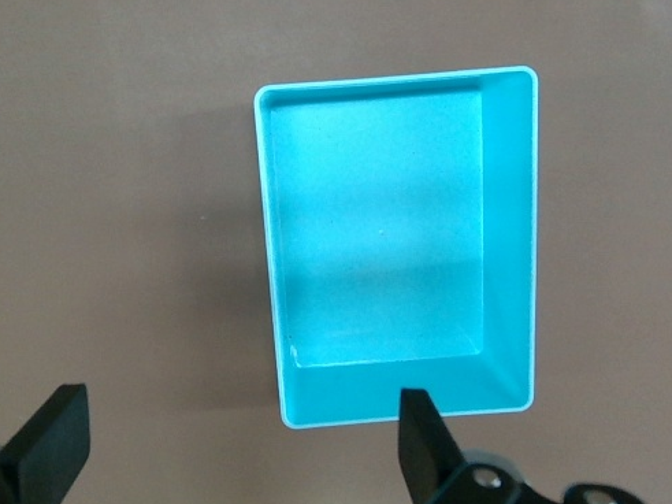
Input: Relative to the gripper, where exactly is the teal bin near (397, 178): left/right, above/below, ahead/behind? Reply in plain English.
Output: 134 mm to the right, 46 mm up and 401 mm forward, relative to the hand.
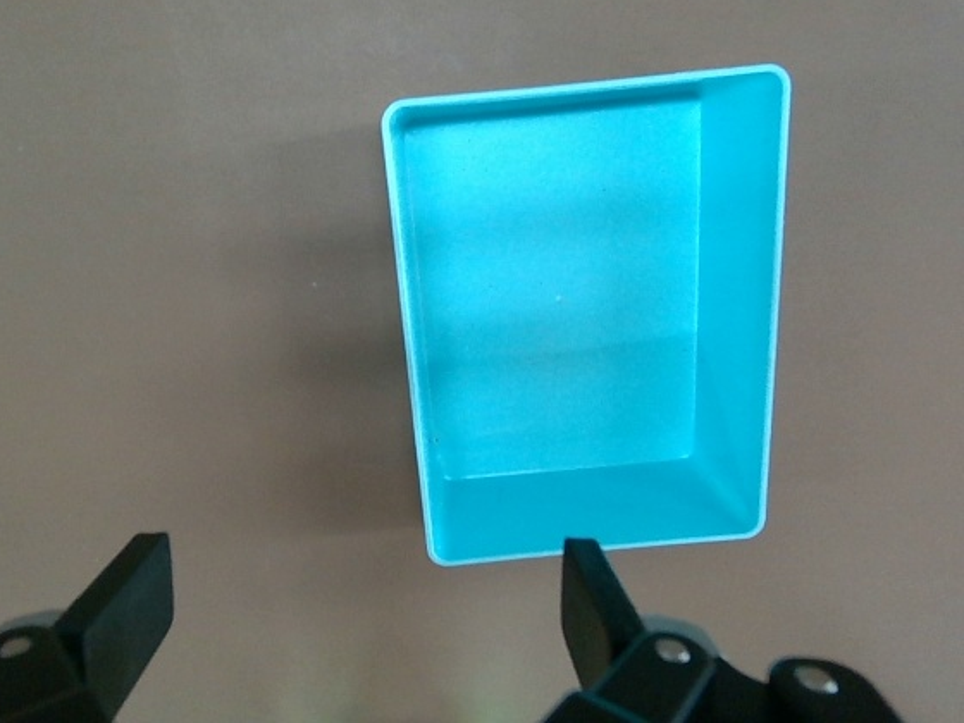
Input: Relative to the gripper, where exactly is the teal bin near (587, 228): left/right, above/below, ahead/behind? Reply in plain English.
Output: 144 mm to the right, 84 mm up and 355 mm forward, relative to the hand.
